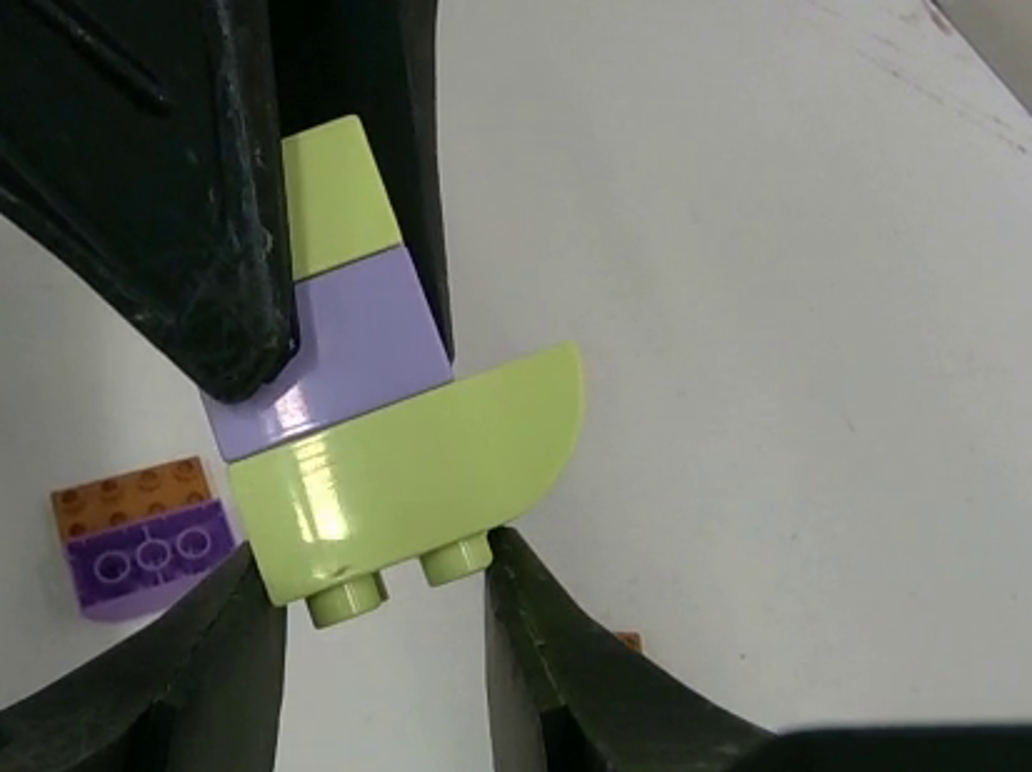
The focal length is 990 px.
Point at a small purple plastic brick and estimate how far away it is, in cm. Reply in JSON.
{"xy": [136, 568], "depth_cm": 38.8}
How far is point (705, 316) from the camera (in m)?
0.531
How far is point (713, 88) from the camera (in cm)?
65.4
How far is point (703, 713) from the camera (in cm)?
8.1
